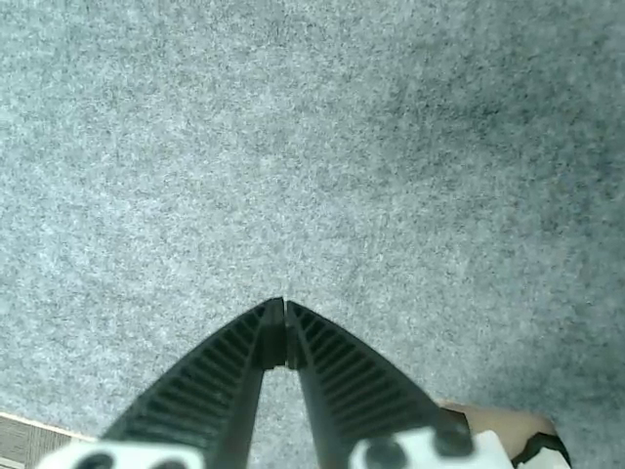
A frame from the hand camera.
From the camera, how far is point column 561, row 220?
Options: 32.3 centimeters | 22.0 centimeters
22.0 centimeters
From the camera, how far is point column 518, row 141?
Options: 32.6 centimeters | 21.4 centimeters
21.4 centimeters
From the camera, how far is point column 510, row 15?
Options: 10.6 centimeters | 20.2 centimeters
20.2 centimeters
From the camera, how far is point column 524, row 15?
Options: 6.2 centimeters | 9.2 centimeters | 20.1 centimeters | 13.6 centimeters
20.1 centimeters
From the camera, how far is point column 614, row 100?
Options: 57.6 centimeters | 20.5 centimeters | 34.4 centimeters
20.5 centimeters
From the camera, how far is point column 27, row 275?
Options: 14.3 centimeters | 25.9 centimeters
25.9 centimeters
